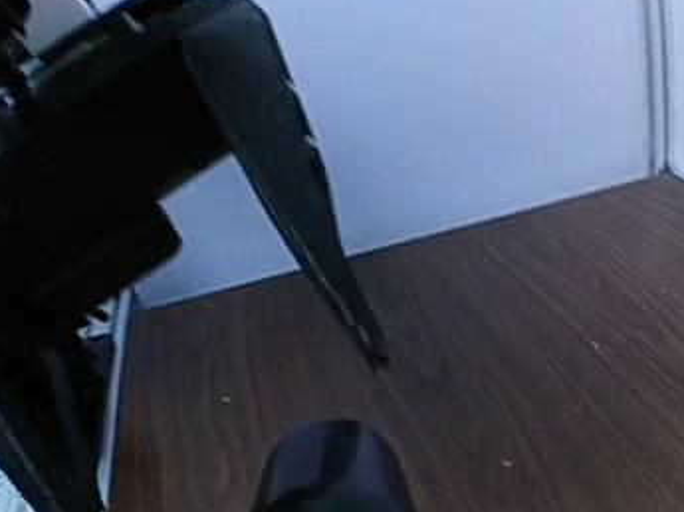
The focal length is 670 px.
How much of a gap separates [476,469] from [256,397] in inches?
8.05

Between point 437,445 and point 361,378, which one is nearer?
point 437,445

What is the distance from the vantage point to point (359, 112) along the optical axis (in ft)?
2.492

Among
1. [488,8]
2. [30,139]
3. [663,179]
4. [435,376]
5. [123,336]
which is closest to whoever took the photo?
[30,139]

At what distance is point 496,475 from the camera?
43.5 cm

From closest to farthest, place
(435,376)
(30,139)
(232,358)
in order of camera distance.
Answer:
(30,139)
(435,376)
(232,358)

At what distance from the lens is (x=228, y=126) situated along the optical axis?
12.9 centimetres

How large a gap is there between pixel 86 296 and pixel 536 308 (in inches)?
19.57

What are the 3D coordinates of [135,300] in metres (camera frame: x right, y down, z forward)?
(-0.246, 0.053, 0.778)

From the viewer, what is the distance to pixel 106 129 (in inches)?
5.77

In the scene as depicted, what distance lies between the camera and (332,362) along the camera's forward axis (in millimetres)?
590

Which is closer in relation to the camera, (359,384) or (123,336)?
(359,384)

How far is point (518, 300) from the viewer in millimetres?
622

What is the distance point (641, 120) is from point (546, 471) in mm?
600

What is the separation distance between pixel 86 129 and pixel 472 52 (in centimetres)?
68.4

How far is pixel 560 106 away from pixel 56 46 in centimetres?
76.3

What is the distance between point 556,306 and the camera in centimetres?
60.2

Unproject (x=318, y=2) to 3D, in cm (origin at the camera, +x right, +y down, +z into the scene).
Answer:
(-2.5, -27.5, 69.9)

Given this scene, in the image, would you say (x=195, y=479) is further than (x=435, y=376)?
No

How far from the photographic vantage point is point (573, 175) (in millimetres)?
855

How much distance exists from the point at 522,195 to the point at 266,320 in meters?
0.383

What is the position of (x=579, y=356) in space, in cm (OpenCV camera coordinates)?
(19.7, 8.2, 53.0)

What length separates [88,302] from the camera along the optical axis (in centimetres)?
17.7
